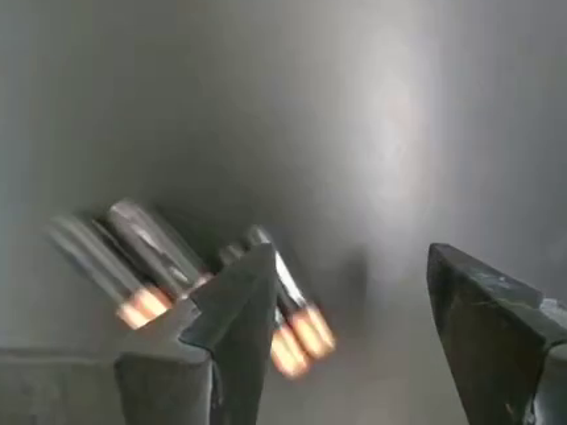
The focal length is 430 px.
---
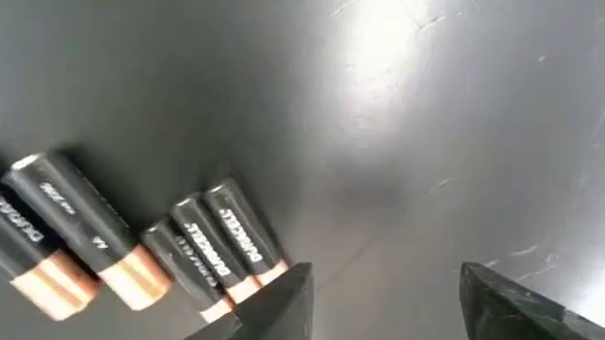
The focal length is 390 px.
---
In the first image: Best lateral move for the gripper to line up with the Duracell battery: left.
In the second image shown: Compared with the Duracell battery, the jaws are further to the right in the image.
